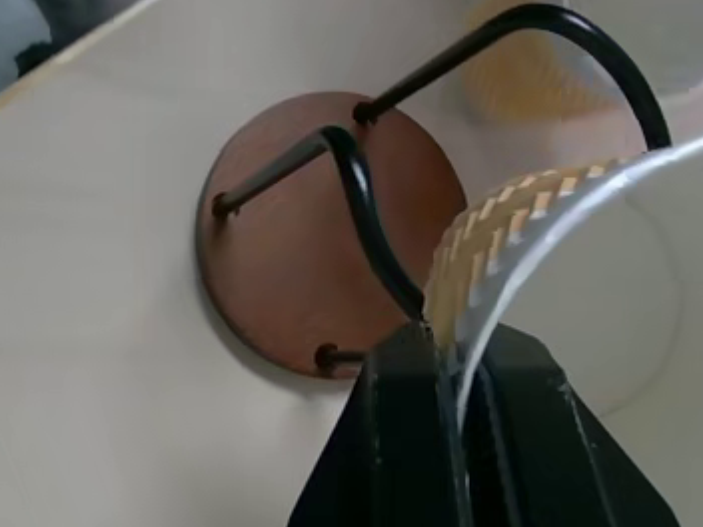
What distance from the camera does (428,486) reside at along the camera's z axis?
0.063 m

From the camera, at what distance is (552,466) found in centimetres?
6.6

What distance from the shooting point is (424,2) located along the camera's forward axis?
1.040 feet

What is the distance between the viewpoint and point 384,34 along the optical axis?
1.014 ft

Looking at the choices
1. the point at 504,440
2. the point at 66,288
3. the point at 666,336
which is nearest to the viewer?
the point at 504,440

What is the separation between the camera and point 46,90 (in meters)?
0.259

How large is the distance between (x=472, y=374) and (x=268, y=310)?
0.206m

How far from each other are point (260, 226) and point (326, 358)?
5.2 cm

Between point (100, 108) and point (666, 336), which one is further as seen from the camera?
point (100, 108)

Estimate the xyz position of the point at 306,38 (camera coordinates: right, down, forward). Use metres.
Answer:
(-0.017, -0.086, 0.297)

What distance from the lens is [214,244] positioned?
271 millimetres

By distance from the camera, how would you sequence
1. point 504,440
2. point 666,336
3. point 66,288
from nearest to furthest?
1. point 504,440
2. point 666,336
3. point 66,288

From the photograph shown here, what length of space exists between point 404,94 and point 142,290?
110 mm

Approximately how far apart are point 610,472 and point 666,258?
0.250 ft

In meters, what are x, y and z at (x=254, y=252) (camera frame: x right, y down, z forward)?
(-0.034, -0.004, 0.276)

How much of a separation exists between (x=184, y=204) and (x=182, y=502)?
0.335ft

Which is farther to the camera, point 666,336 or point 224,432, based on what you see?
point 224,432

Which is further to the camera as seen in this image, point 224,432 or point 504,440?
point 224,432

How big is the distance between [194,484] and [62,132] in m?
0.127

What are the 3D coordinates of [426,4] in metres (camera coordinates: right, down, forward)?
(0.031, -0.106, 0.317)

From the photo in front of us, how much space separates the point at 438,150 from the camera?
0.304m

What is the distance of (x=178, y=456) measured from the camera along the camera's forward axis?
269 mm

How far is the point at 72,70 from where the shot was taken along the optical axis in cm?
26.3
